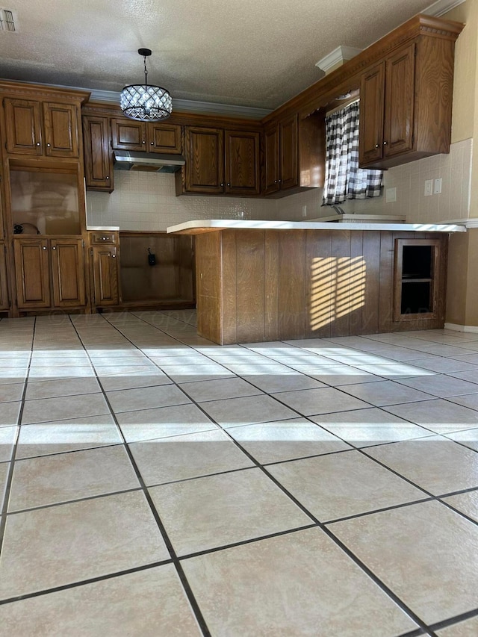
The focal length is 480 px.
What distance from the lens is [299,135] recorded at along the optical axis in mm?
5363

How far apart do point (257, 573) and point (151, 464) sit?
541 millimetres

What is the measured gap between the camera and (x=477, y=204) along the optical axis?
3594 millimetres

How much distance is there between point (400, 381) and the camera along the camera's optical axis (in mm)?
2199

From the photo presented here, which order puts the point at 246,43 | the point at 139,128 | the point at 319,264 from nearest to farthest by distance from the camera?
1. the point at 319,264
2. the point at 246,43
3. the point at 139,128

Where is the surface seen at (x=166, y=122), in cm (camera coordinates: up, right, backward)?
(235, -87, -576)

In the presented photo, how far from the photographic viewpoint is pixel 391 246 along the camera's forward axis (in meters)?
3.58

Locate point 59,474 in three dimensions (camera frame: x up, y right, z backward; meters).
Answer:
(-0.41, -0.47, -1.27)

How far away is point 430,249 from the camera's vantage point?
375 cm

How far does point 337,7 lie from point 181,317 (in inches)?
121

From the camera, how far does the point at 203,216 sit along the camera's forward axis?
252 inches

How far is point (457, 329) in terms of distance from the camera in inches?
148

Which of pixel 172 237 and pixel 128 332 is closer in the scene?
pixel 128 332

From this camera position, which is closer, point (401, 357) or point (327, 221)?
point (401, 357)

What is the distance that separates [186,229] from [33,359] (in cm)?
124

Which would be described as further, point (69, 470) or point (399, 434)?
point (399, 434)

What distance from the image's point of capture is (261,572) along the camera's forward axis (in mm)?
855

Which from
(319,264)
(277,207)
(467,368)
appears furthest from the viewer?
(277,207)

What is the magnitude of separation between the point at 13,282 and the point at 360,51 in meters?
4.17

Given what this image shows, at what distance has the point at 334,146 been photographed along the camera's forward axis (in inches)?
205

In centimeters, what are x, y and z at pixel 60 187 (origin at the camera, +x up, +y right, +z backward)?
(156, -214, -574)

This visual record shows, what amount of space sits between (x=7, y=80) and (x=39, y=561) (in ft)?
18.3

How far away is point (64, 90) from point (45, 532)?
506 centimetres
